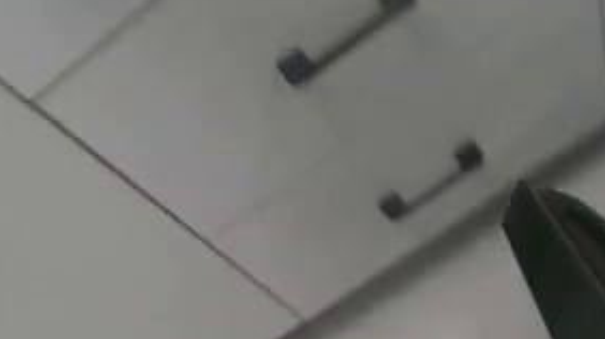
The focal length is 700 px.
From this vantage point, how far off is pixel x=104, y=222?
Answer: about 0.530 m
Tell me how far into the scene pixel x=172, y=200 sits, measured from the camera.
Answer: about 0.555 m
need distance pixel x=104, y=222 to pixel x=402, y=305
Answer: about 0.449 m
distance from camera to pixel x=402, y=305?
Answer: about 0.866 m
